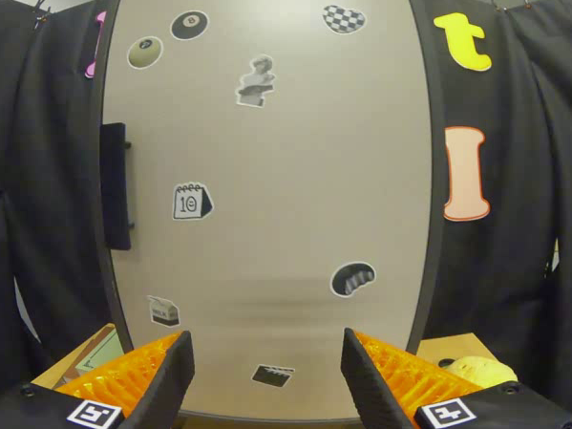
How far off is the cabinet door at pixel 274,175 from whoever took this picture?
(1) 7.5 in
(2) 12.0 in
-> 2
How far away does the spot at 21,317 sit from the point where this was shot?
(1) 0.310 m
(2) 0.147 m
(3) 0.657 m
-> 3
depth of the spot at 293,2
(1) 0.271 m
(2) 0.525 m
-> 1
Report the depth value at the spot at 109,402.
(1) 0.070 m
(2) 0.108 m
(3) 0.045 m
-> 1
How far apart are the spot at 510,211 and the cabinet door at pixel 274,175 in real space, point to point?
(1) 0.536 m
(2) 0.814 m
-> 2
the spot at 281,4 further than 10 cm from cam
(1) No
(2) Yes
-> 2
